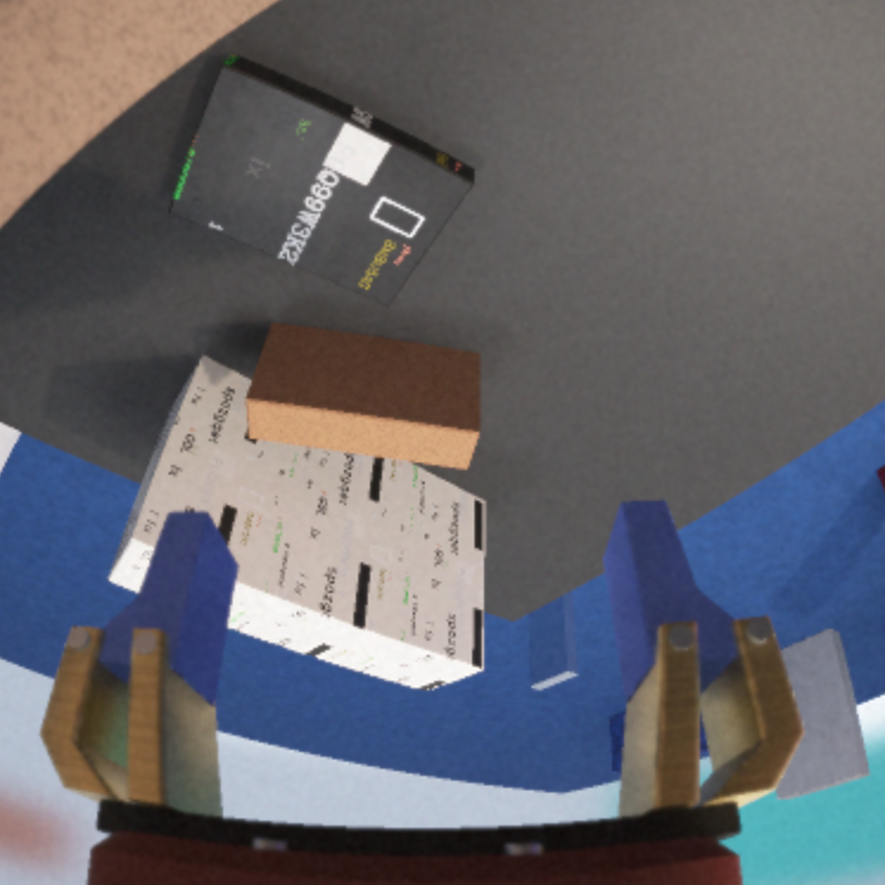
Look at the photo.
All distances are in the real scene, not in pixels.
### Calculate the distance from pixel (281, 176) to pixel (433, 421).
~10.1 centimetres

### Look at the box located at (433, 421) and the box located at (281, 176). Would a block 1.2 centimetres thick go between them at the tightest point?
yes

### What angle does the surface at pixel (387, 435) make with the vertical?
~90°

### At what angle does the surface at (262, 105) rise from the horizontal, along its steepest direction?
~0°

